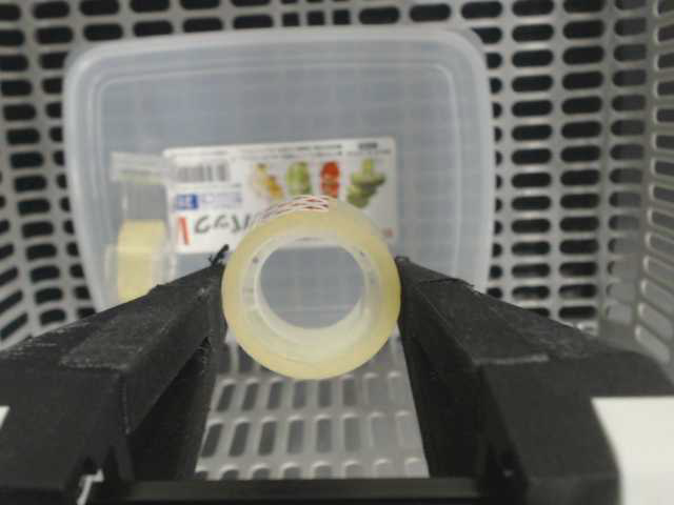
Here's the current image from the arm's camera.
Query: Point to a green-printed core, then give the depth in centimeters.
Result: not in view
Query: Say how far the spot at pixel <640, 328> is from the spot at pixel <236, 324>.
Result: approx. 31.0 cm
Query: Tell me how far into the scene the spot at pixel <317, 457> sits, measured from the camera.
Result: approx. 35.1 cm
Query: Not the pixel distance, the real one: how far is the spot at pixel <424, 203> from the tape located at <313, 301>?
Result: approx. 7.5 cm
